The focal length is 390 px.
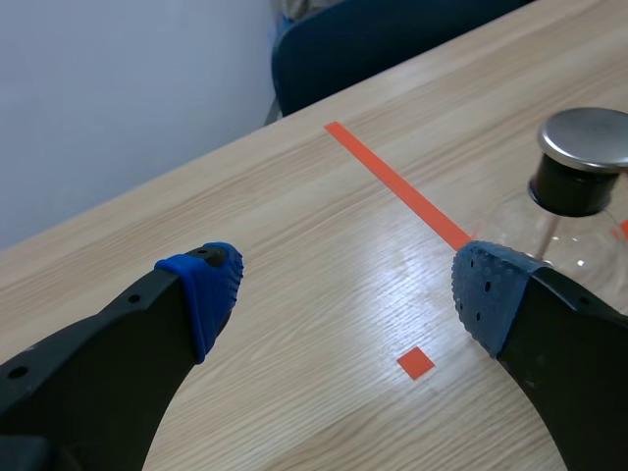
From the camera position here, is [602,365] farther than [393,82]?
No

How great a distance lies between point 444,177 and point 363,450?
27.0 centimetres

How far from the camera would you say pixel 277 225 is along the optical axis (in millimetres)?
406

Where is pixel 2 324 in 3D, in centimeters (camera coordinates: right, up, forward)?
(-33.3, -8.5, 40.4)

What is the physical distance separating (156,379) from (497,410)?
23.8cm

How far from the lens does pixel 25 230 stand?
0.830 m

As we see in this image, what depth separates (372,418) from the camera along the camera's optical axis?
265mm

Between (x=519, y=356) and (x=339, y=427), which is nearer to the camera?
(x=519, y=356)

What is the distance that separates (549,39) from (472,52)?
98 mm

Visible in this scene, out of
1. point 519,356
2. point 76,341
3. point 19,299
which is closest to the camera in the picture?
point 76,341

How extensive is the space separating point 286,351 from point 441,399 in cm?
12.2

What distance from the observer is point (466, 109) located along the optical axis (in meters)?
0.458

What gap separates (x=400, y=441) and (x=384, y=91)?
43.3cm

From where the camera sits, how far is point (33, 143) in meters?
0.801

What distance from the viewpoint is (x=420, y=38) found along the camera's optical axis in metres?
0.600

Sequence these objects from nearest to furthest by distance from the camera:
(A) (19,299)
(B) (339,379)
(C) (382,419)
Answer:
1. (C) (382,419)
2. (B) (339,379)
3. (A) (19,299)

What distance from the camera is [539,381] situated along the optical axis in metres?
0.092

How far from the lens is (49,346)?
67mm

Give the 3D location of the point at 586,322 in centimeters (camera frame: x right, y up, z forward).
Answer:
(5.5, -1.6, 7.8)

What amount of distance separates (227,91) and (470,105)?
2.875 ft

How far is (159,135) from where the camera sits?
102.8 centimetres

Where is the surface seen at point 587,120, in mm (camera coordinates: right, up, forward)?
(133, 61, 188)

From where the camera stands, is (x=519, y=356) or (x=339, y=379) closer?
(x=519, y=356)
